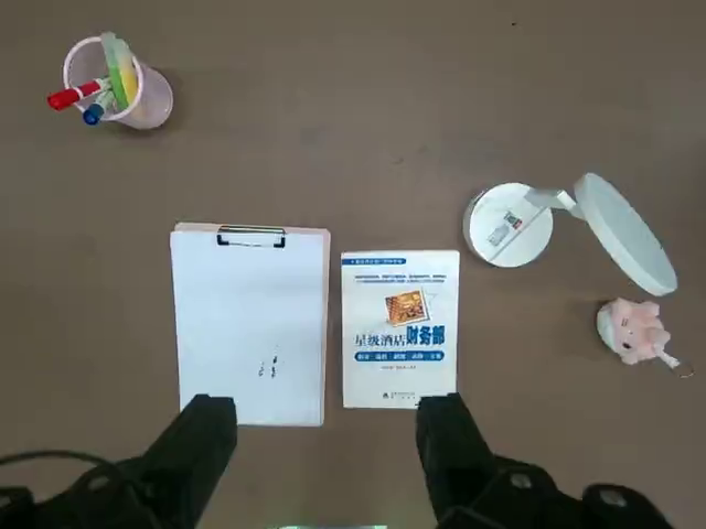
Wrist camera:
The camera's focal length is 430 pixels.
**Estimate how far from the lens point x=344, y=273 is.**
Roughly 61.5cm.

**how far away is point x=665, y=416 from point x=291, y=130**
Roughly 73.6cm.

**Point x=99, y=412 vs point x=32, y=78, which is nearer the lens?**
Point x=32, y=78.

